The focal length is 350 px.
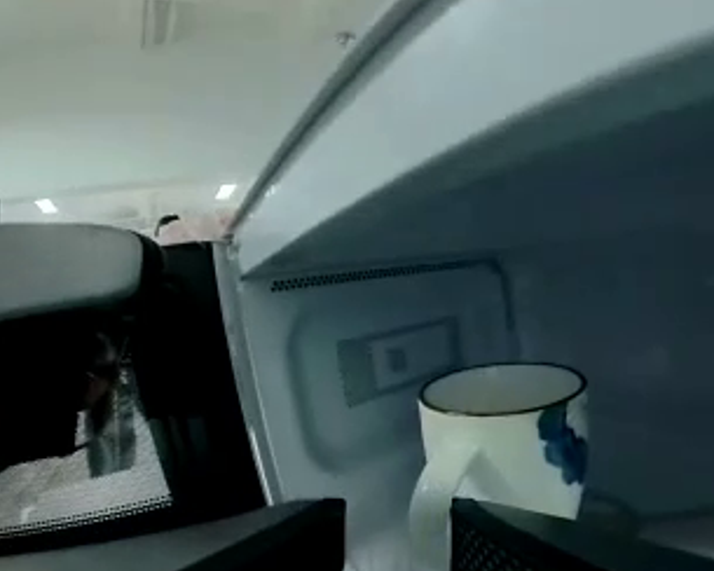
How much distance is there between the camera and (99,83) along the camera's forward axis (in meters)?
2.531

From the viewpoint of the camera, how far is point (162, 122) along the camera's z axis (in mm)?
2843

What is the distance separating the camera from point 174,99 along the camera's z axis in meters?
2.850

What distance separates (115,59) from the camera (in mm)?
2544

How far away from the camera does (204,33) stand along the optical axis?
9.255ft

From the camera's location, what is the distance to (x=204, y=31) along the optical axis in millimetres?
2776

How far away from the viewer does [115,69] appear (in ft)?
8.414

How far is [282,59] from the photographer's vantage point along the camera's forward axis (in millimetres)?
3182

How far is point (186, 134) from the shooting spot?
9.676 ft
